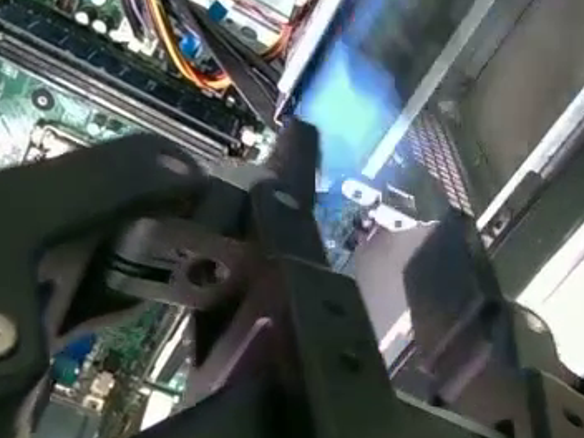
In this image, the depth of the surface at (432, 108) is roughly 14 inches.
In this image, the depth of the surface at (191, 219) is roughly 4 inches.
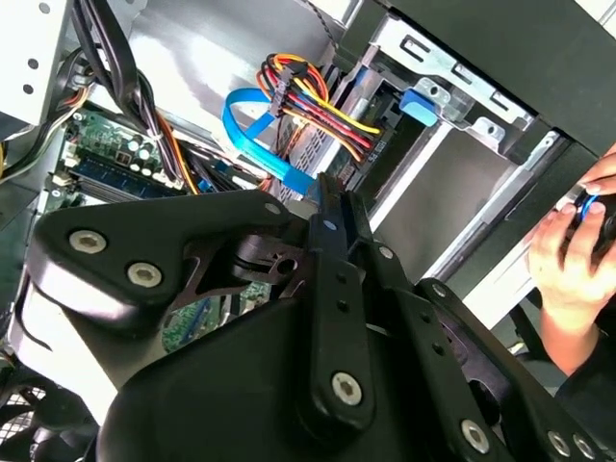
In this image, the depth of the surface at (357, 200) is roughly 6 inches.
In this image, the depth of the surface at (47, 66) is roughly 5 inches.
